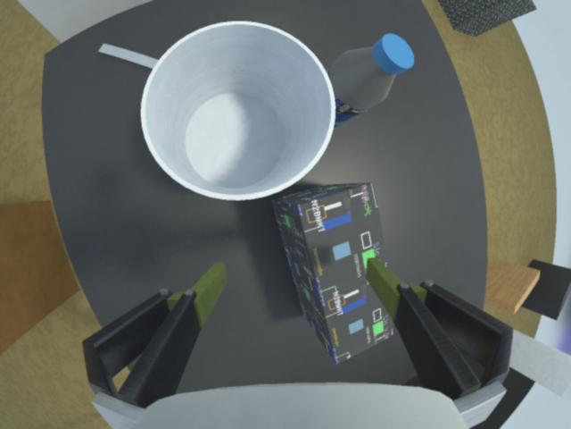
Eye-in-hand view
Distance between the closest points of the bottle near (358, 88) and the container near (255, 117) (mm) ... 19
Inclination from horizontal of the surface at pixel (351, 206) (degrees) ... 0
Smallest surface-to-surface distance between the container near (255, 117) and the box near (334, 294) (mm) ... 18
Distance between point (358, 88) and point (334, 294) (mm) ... 173
